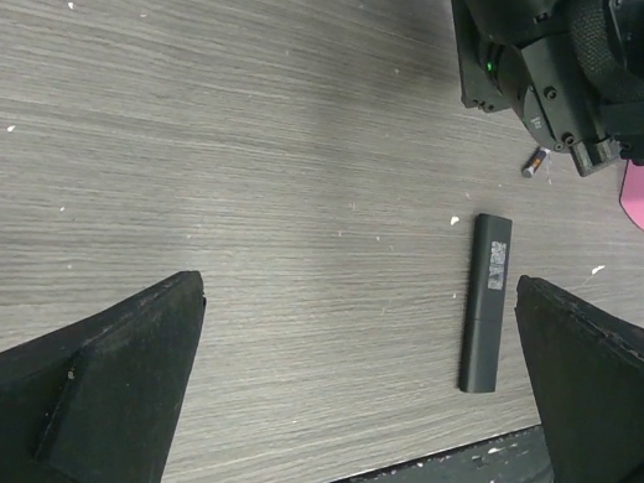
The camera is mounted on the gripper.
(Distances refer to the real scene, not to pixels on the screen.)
how far is it pixel (569, 375) to pixel (6, 469)
Reply in plain English. Pixel (569, 375) and pixel (6, 469) are 9.9 centimetres apart.
how far is it pixel (565, 174) to pixel (252, 104)
Reply in plain English. Pixel (565, 174) and pixel (252, 104) are 35.1 centimetres apart.
how far is it pixel (578, 247) to pixel (574, 203)
Reply in plain English. Pixel (578, 247) and pixel (574, 203) are 4.6 centimetres apart.
